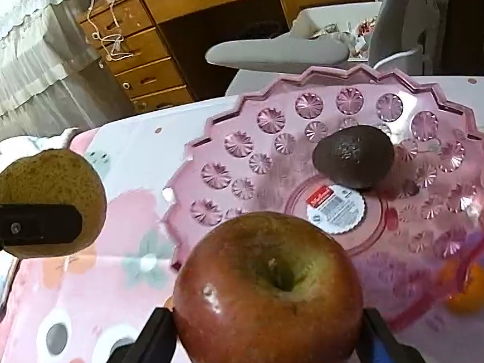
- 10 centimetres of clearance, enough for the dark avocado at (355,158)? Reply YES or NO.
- YES
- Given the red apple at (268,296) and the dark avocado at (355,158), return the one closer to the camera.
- The red apple is in front.
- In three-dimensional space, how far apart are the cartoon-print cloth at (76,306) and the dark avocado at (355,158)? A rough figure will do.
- 0.34 metres
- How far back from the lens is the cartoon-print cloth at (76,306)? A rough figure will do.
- The camera is 0.34 metres from the cartoon-print cloth at (76,306).
